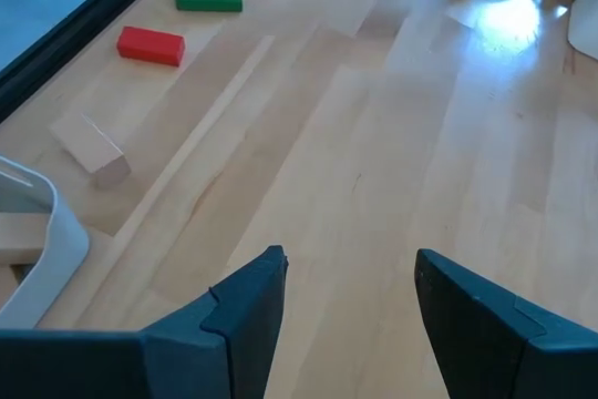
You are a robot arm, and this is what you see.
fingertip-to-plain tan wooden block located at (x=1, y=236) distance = 265 mm
